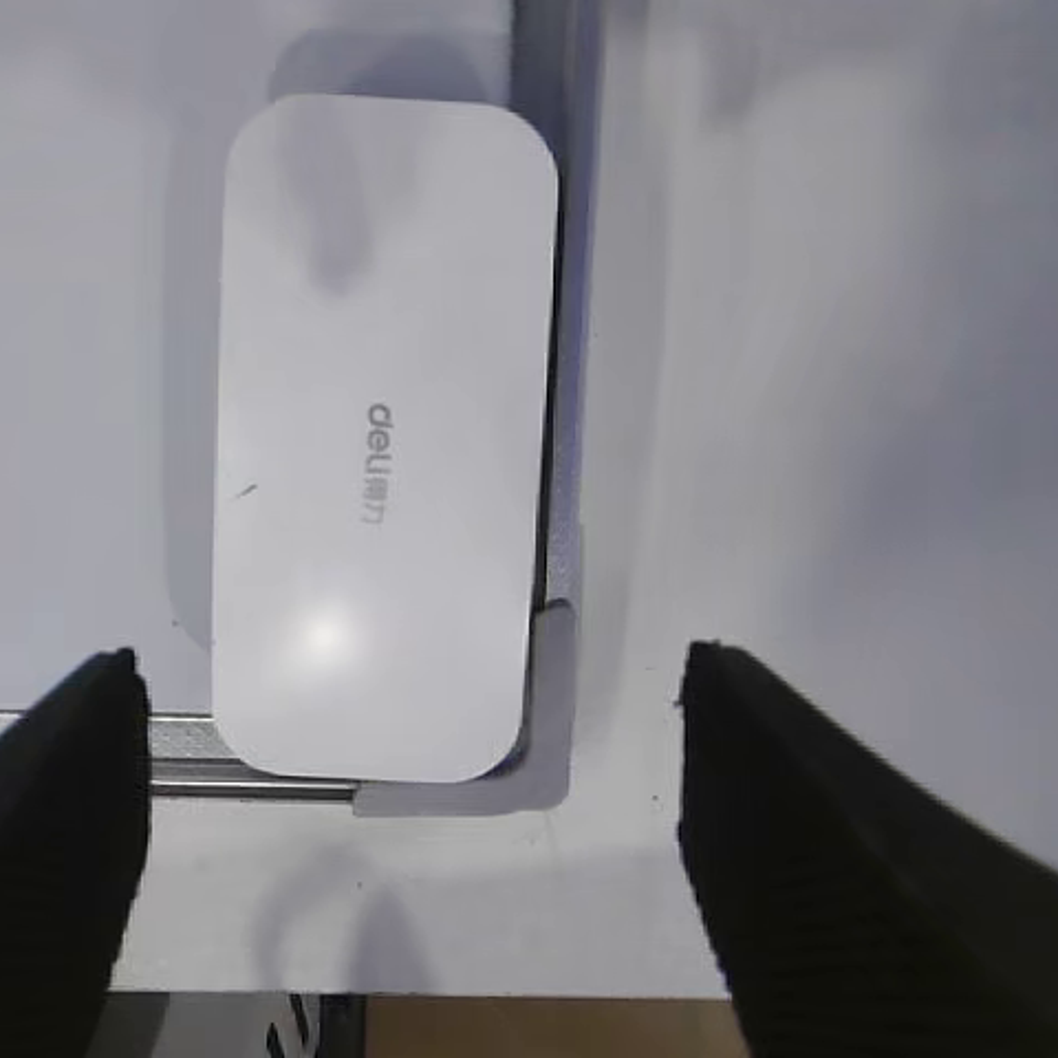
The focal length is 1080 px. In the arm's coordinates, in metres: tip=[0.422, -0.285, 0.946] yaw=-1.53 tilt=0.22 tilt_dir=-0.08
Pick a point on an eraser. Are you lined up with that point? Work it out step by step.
Eraser: pixel (382, 433)
Going straight down, the gripper lands at: (390, 534)
Offset right in the image ≈ -0.001 m
Offset up in the image ≈ 0.019 m
Image right, in the arm's axes = (cos(yaw), sin(yaw)) = (cos(-1.53), sin(-1.53)) = (0.041, -0.999)
Image up, in the arm's axes = (-sin(yaw), cos(yaw)) = (0.999, 0.041)
Move = offset right × image right + offset up × image up = -0.001 × (0.041, -0.999) + 0.019 × (0.999, 0.041) = (0.019, 0.002) m
Goal = tip + move = (0.422, -0.285) + (0.019, 0.002) = (0.441, -0.283) m
Distance to move = √(0.019² + 0.002²) = 0.019 m
Lined up (within 0.02 m)? 0.019 < 0.02, so yes
